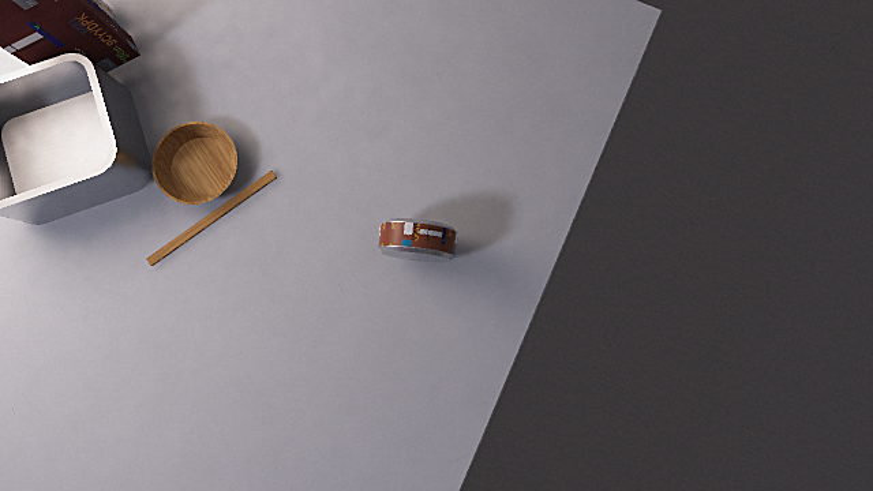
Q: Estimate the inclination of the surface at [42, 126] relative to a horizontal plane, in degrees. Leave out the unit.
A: 0
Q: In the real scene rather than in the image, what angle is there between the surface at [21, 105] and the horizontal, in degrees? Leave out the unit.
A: 90
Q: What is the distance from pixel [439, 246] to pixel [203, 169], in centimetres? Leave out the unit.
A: 30.9
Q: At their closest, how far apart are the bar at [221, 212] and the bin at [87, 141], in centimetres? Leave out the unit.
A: 7.5
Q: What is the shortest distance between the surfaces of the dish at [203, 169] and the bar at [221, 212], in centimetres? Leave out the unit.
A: 1.1
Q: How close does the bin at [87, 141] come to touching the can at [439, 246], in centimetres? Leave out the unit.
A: 28.7
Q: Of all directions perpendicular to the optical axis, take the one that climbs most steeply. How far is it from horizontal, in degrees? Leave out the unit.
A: 8
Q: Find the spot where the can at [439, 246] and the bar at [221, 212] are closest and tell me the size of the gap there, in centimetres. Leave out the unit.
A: 14.8
